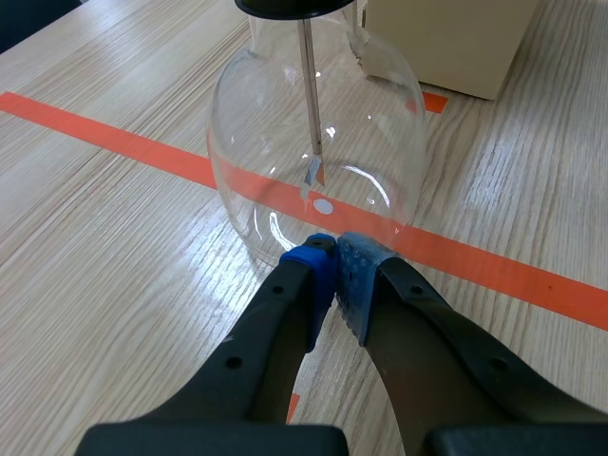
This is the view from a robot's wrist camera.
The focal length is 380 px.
Distance, point (61, 253) to point (9, 157) (cm)? Leave out the unit. 10.5
Along the viewing direction, how far away is point (127, 90) (cm)? Leave out the unit. 28.4
point (61, 253) vs point (217, 71), which is further away point (217, 71)
Which is the far one, point (153, 49) or point (9, 157)? point (153, 49)
What's the depth to point (367, 27) (cm)? Leave out the unit. 24.6
